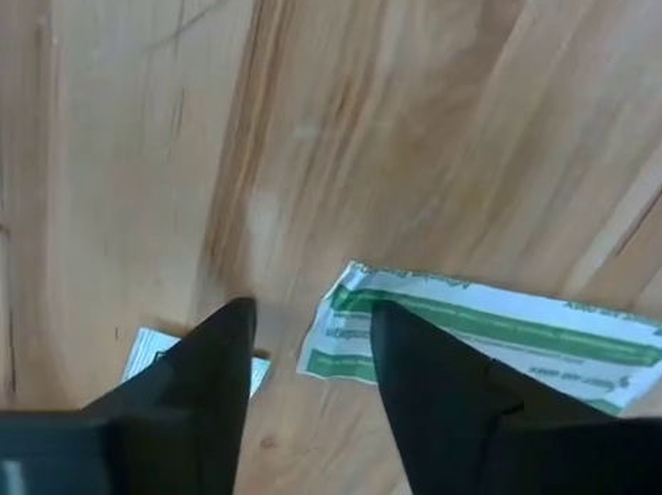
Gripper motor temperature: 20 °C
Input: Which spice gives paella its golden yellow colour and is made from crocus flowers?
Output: Saffron
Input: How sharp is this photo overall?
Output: It is rather soft and slightly blurry, so the small print is hard to read.
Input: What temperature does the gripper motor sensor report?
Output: 20 °C
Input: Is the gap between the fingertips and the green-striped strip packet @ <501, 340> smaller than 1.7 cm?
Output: nope
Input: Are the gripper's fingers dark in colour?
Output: Yes, the gripper's fingers are black or very dark.
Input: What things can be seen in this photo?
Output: A white packet with green stripes, a smaller pale packet partly hidden, a wooden surface and two dark gripper fingers.
